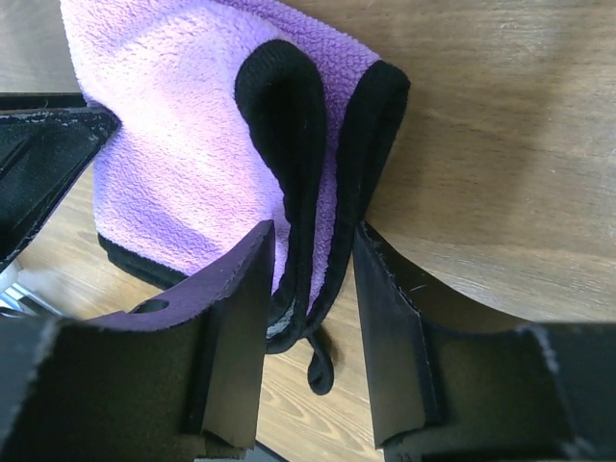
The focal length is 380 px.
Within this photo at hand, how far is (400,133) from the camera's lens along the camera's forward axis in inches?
5.17

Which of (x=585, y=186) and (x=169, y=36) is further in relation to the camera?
(x=169, y=36)

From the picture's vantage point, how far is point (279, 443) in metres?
0.270

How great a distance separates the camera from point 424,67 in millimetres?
116

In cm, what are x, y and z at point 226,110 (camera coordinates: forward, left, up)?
(14.6, 3.1, 4.5)

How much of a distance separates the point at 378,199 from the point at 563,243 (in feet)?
0.210

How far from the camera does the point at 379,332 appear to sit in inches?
3.81

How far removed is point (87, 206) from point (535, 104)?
29.7cm

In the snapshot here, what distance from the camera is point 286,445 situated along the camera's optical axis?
0.264m

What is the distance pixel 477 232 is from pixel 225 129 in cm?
10.5

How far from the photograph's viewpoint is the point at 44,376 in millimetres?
32

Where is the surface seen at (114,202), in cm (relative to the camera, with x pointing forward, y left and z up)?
(19.5, 10.1, 1.1)

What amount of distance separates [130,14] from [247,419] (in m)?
0.149

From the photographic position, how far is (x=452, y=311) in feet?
0.223

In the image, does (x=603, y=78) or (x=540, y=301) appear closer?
(x=603, y=78)

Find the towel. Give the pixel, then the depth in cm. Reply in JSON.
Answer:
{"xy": [184, 126], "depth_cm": 16.1}

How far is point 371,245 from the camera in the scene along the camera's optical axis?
0.372ft

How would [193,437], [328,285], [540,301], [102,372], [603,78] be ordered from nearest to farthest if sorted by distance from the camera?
[102,372] → [193,437] → [603,78] → [540,301] → [328,285]
